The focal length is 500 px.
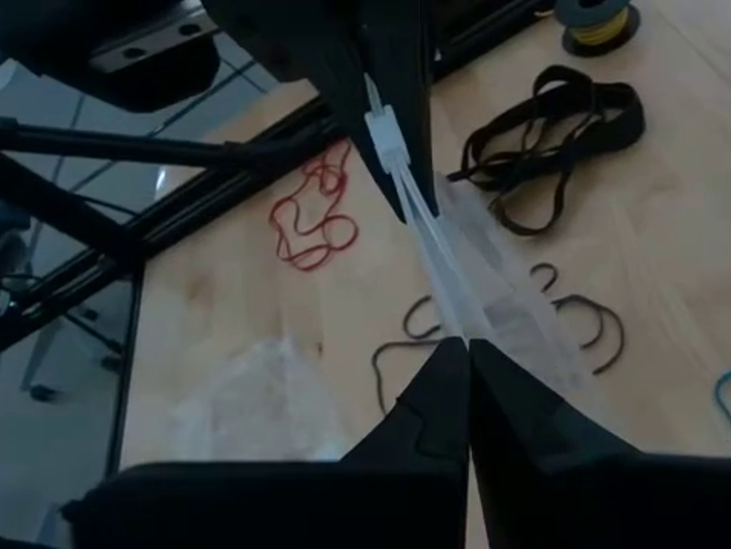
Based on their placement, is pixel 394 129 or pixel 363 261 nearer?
pixel 394 129

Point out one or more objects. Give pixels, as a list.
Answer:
- clear bag (454, 290)

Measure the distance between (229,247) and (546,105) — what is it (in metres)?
0.367

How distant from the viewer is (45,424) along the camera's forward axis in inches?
73.16

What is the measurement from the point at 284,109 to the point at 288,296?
283mm

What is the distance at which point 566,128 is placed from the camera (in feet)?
1.283

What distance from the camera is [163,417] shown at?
496mm

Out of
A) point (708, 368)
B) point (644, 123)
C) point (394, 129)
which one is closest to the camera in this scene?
point (394, 129)

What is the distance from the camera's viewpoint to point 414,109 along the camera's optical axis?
135 millimetres

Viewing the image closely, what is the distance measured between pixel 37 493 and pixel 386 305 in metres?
1.794

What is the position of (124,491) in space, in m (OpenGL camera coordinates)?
(-0.017, -0.015, -0.037)

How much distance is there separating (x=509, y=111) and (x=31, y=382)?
2191mm

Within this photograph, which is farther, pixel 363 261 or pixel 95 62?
pixel 363 261

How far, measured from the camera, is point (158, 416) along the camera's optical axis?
19.71 inches

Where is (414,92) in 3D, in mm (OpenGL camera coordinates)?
(14, 49, -135)

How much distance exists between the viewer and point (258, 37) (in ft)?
0.483

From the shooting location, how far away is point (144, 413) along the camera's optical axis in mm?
514

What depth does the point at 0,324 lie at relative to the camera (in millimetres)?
717
